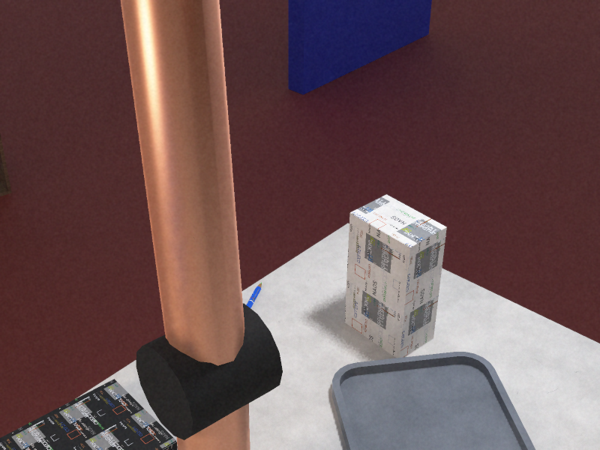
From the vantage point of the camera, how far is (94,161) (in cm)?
293.4

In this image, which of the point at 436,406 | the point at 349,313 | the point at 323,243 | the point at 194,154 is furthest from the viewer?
the point at 323,243

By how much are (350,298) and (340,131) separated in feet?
6.827

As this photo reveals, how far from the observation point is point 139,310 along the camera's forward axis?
2305 mm

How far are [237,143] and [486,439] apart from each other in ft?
7.179

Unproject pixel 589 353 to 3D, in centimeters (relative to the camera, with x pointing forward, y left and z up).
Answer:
(106.9, -33.8, -15.0)

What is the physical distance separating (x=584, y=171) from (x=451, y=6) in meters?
1.498

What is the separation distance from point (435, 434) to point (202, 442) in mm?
301

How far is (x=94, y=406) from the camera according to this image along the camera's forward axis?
94.6cm

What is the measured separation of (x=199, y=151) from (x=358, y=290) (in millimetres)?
481

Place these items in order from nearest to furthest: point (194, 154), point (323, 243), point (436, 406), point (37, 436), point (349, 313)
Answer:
point (194, 154) < point (37, 436) < point (436, 406) < point (349, 313) < point (323, 243)

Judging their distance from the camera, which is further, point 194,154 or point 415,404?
point 415,404

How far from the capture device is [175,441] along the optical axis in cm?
90.8

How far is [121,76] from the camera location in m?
3.476

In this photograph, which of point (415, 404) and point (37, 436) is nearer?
point (37, 436)

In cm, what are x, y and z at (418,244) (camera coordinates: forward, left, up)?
(97.6, -12.6, -2.0)

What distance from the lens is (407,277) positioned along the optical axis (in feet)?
3.249

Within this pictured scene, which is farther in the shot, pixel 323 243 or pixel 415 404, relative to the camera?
pixel 323 243

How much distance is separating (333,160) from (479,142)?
0.512 metres

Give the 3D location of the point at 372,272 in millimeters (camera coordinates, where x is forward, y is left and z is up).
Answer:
(1033, -82, -54)

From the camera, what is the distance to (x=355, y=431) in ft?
3.145

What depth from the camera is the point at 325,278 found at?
118.5 cm

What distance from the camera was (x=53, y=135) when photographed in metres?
3.079
